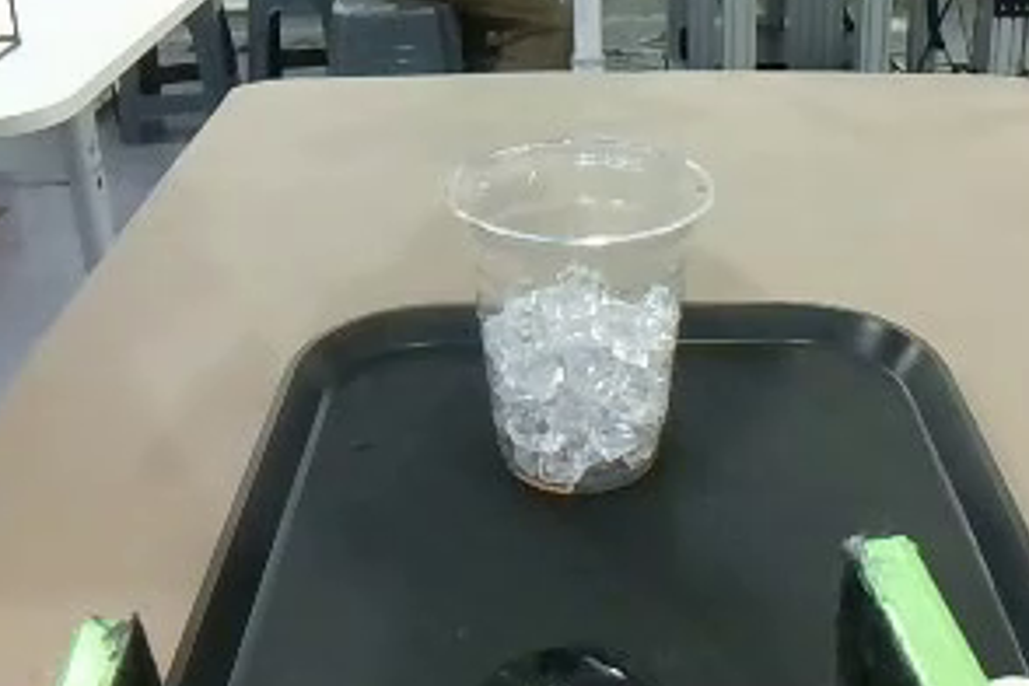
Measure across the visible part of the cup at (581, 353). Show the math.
Real size ≈ 12.5 cm
Edge pixels: (581, 141), (581, 491)
Apparent size = 491 - 141 = 350 px
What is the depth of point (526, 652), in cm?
37.1
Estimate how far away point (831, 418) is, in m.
0.477
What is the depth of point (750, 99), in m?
0.827
